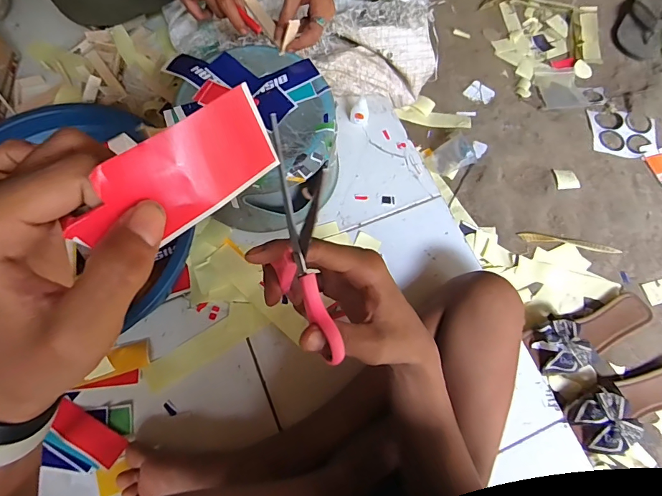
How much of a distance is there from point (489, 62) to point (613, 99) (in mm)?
301

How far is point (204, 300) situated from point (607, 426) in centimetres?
67.2

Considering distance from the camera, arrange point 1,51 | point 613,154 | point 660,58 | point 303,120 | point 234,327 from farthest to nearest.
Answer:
point 660,58, point 613,154, point 1,51, point 234,327, point 303,120

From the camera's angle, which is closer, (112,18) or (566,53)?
(112,18)

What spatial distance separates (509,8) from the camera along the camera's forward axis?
42.15 inches

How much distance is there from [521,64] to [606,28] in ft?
0.901

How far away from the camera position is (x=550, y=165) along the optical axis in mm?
858

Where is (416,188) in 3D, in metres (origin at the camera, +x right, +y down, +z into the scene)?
(0.152, -0.106, 0.713)

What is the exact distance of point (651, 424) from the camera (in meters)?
0.683

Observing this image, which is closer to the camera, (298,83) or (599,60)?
(298,83)

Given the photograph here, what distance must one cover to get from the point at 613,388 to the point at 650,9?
1002mm

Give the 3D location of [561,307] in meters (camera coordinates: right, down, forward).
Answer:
(0.435, 0.112, 0.757)

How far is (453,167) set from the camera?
2.732ft

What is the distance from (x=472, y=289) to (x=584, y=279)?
1.133 feet

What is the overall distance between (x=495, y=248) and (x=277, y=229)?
16.99 inches

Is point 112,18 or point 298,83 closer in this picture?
point 298,83

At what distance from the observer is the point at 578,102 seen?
0.945 meters

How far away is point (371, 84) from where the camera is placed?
29.90 inches

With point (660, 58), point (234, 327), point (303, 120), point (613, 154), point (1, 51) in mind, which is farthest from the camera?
point (660, 58)

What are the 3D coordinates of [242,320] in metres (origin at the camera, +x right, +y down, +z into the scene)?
(-0.138, 0.113, 0.627)

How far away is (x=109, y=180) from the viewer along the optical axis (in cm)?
16.1

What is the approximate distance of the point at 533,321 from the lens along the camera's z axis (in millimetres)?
745

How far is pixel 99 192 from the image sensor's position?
161 millimetres
